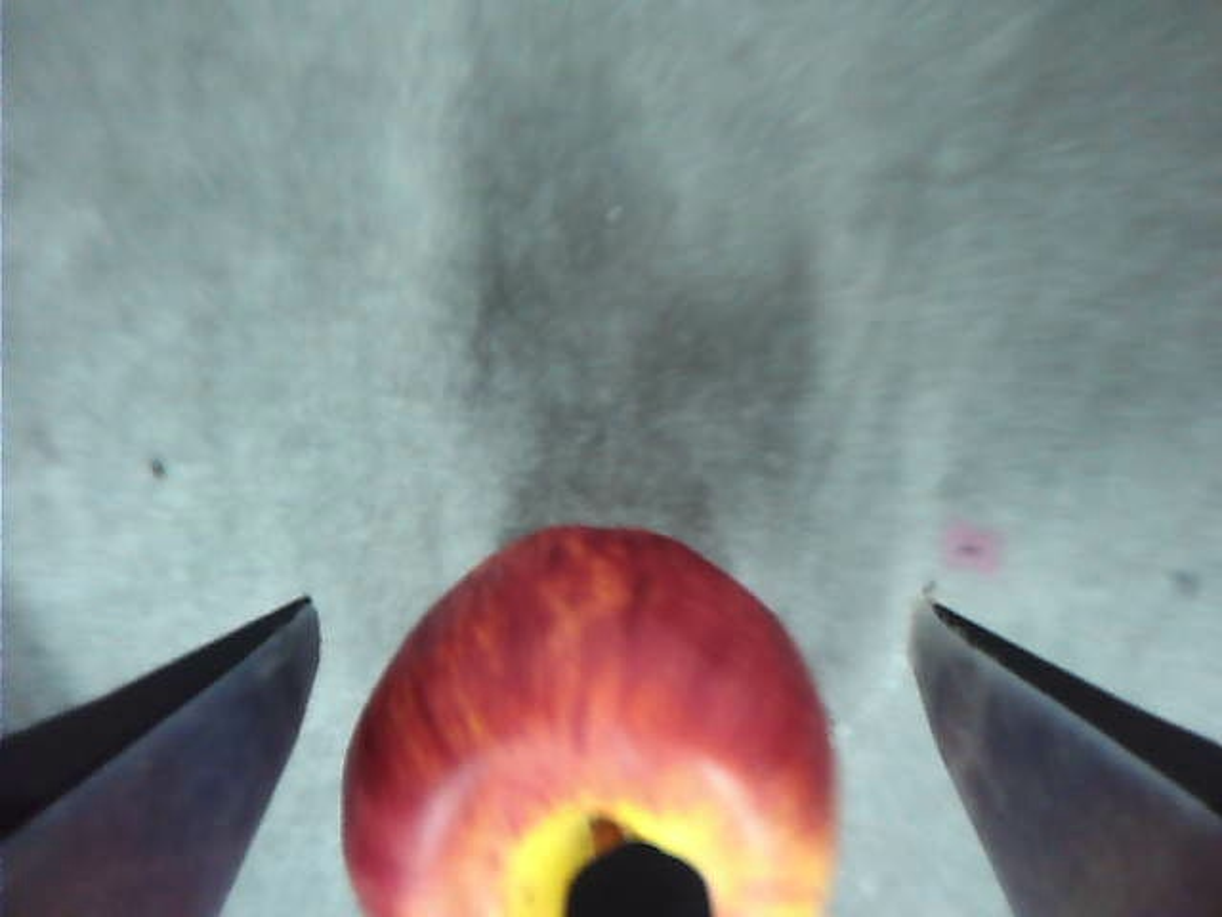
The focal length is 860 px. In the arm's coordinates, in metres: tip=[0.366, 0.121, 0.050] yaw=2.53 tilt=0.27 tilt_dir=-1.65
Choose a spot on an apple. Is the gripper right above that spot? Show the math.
Apple: at (589, 734)
Spot straight below the gripper: (625, 622)
Offset right in the image ≈ 0.000 m
Offset up in the image ≈ -0.004 m
Image right, in the arm's axes = (cos(yaw), sin(yaw)) = (cos(2.53), sin(2.53)) = (-0.819, 0.574)
Image up, in the arm's axes = (-sin(yaw), cos(yaw)) = (-0.574, -0.819)
Move = offset right × image right + offset up × image up = 0.000 × (-0.819, 0.574) + (-0.004) × (-0.574, -0.819) = (0.002, 0.003) m
Goal = tip + move = (0.366, 0.121) + (0.002, 0.003) = (0.368, 0.124) m
Length of the move = √(0.002² + 0.003²) = 0.004 m
Lined up (within 0.02 m)? 0.004 < 0.02, so yes
